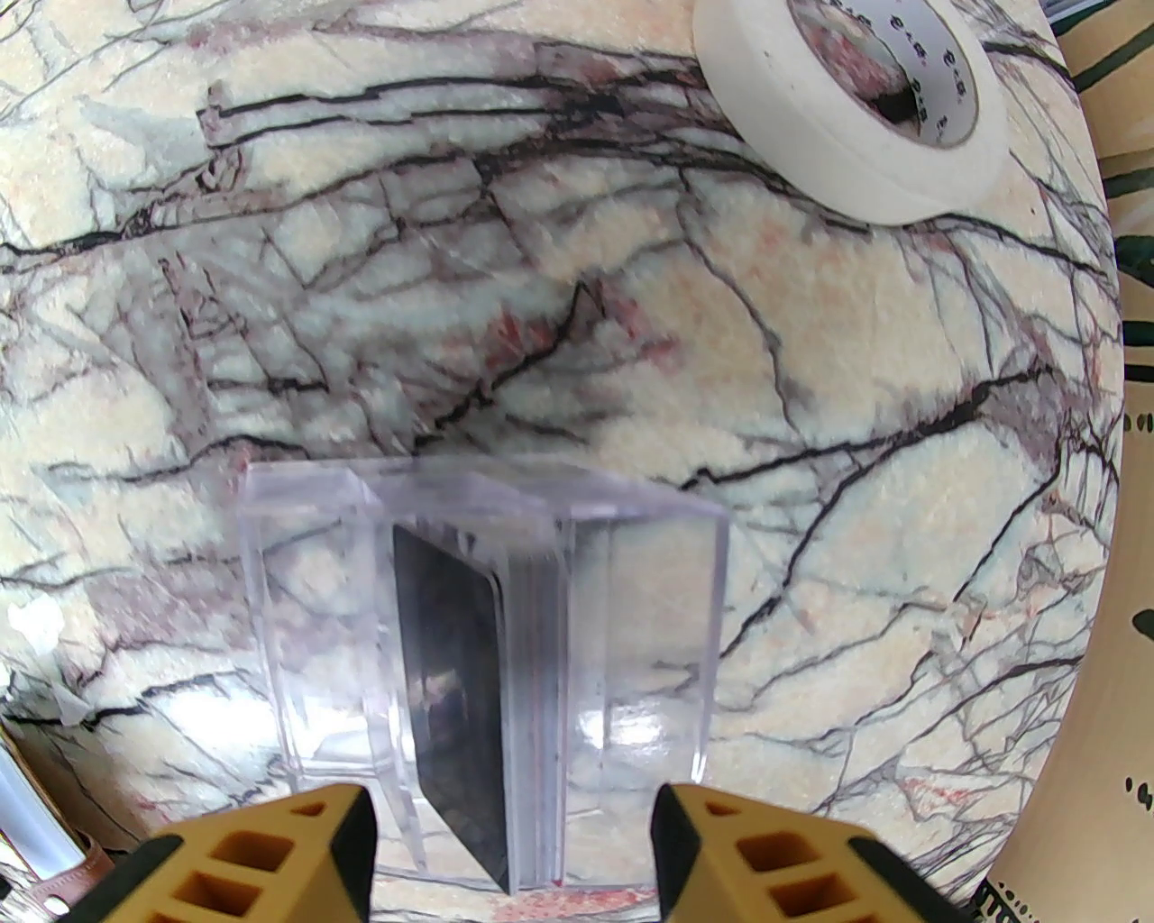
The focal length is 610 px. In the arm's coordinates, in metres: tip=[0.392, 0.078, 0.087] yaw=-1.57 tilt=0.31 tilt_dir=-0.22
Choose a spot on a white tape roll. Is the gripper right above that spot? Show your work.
White tape roll: pixel (791, 68)
Where the gripper would land: (525, 706)
Offset right in the image ≈ 0.076 m
Offset up in the image ≈ 0.148 m
Image right, in the arm's axes = (cos(yaw), sin(yaw)) = (cos(-1.57), sin(-1.57)) = (0.001, -1.000)
Image up, in the arm's axes = (-sin(yaw), cos(yaw)) = (1.000, 0.001)
Move = offset right × image right + offset up × image up = 0.076 × (0.001, -1.000) + 0.148 × (1.000, 0.001) = (0.148, -0.076) m
New position = tip + move = (0.392, 0.078) + (0.148, -0.076) = (0.540, 0.002) m
Length of the move = √(0.148² + (-0.076)²) = 0.166 m
Lined up (within 0.02 m)? 0.166 ≥ 0.02, so no
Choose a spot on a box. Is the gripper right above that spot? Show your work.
Box: pixel (535, 594)
Where the gripper would land: (525, 706)
Offset right in the image ≈ 0.002 m
Offset up in the image ≈ 0.023 m
Image right, in the arm's axes = (cos(yaw), sin(yaw)) = (cos(-1.57), sin(-1.57)) = (0.001, -1.000)
Image up, in the arm's axes = (-sin(yaw), cos(yaw)) = (1.000, 0.001)
Move = offset right × image right + offset up × image up = 0.002 × (0.001, -1.000) + 0.023 × (1.000, 0.001) = (0.023, -0.002) m
New position = tip + move = (0.392, 0.078) + (0.023, -0.002) = (0.415, 0.076) m
Length of the move = √(0.023² + (-0.002)²) = 0.023 m
Lined up (within 0.02 m)? 0.023 ≥ 0.02, so no
